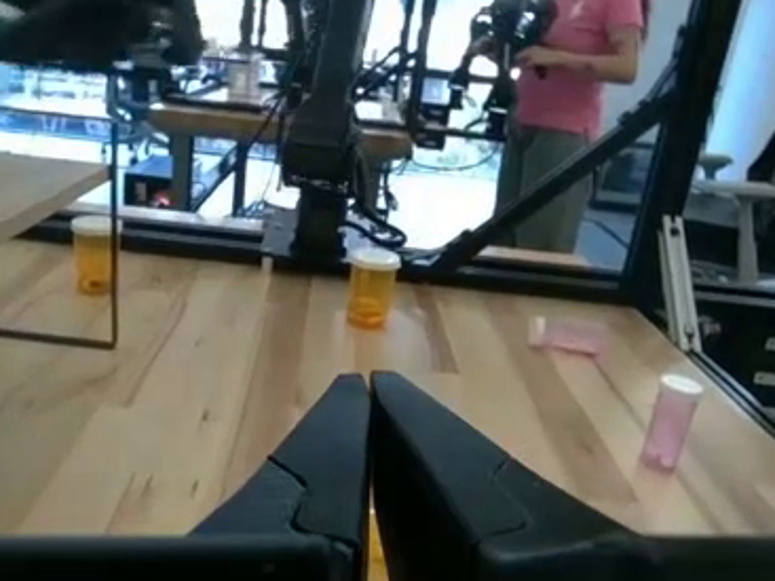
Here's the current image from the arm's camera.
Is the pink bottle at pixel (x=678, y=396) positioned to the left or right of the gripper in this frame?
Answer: I'd say right.
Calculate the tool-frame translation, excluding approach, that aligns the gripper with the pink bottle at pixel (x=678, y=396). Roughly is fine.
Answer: Shift 23 cm to the right and 16 cm down.
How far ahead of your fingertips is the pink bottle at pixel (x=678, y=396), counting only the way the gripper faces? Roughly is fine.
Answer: Still 29 cm.
